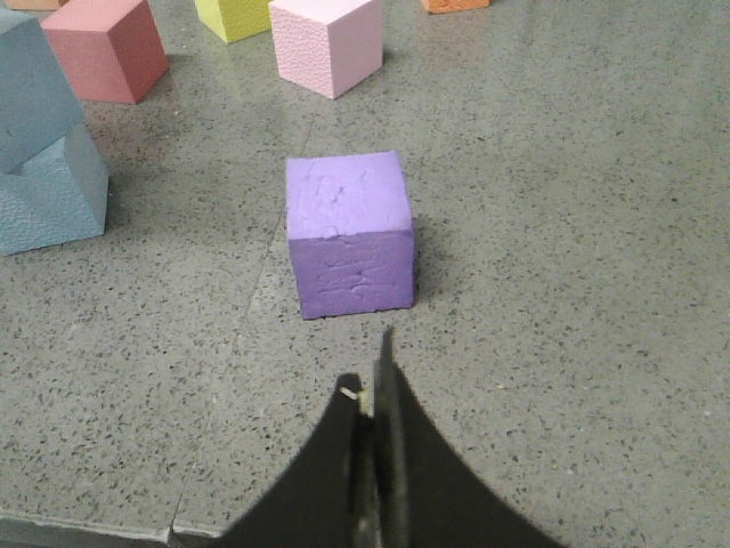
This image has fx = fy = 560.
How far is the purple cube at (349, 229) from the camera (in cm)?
28.9
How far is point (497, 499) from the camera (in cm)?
7.0
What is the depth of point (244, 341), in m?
0.287
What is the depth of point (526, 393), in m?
0.259
